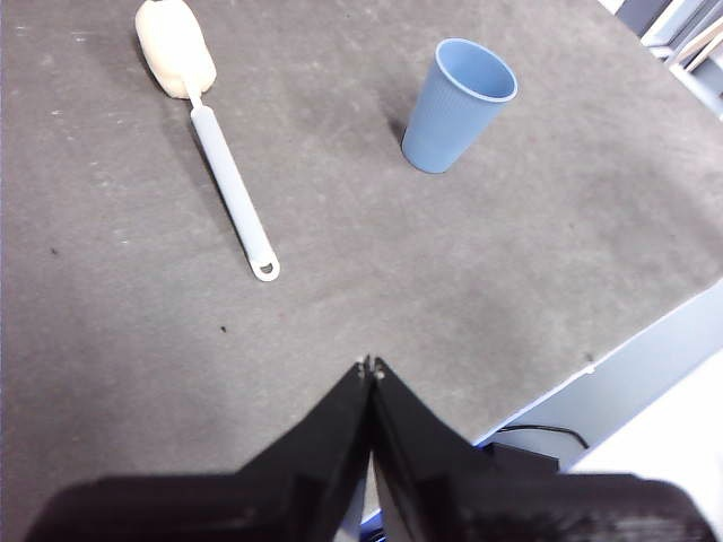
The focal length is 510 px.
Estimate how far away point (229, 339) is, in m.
0.360
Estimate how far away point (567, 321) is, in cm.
48.5
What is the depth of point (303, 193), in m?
0.460
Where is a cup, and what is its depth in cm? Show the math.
Position in the image: (447, 96)
Endpoints: (425, 82), (480, 133)
Apparent span = √((480 - 425)² + (133 - 82)²) = 75 px
Actual span ≈ 6.9 cm
Distance = focal length × actual span / apparent span = 510 × 6.9 / 75 = 46.9 cm
